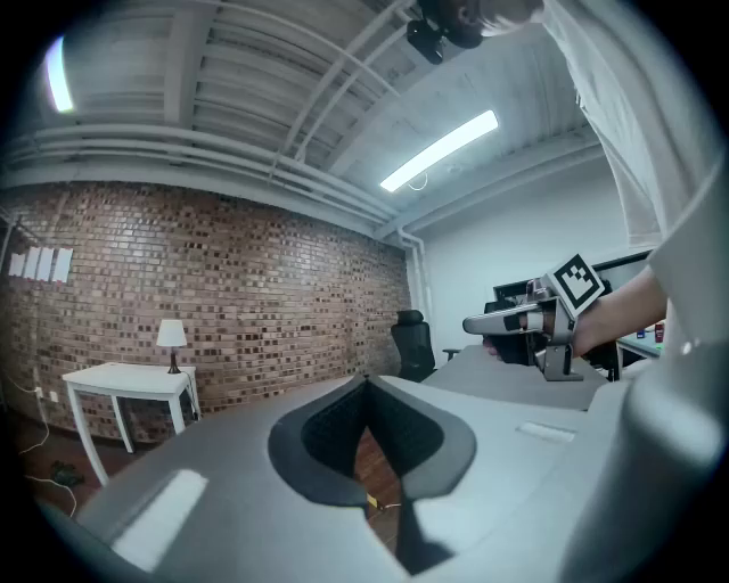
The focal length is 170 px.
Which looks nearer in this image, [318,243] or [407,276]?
[318,243]

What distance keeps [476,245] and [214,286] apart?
10.154 ft

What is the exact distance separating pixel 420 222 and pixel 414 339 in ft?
5.38

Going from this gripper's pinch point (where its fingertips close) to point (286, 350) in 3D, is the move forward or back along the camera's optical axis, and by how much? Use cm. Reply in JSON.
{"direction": "forward", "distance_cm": 140.7}

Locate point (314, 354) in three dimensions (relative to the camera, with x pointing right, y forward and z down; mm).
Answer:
(-497, 1697, 674)

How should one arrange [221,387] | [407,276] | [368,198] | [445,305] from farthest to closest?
1. [407,276]
2. [445,305]
3. [368,198]
4. [221,387]

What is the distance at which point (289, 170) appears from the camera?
5.018 ft

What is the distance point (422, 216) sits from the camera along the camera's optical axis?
88.86 inches

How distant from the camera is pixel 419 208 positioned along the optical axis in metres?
2.13

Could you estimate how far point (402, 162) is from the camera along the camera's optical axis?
1.84 metres

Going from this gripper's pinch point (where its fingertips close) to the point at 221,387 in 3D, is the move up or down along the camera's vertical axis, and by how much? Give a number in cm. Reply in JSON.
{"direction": "down", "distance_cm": 75.4}

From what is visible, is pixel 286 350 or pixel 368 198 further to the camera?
pixel 368 198

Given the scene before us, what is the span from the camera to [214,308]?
3.842ft

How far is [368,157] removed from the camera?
175.1 cm

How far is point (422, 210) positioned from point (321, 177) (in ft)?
4.38

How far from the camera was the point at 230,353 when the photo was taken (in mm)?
1187

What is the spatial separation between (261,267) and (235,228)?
46.5cm

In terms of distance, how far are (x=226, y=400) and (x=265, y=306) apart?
2.960 feet

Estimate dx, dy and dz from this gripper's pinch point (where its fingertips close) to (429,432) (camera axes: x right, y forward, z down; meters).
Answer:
(0.020, -0.054, 0.005)

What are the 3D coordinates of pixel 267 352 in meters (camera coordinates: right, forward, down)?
(-0.867, 1.396, 0.566)

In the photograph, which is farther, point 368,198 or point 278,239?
point 368,198

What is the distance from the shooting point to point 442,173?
6.500 ft

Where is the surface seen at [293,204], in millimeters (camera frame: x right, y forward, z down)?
(-813, 1816, -1013)

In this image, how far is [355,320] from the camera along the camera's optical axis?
2130 mm

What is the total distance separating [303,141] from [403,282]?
8.113ft

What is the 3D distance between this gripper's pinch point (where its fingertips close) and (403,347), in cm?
180.7

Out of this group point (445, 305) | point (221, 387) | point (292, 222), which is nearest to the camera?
point (221, 387)
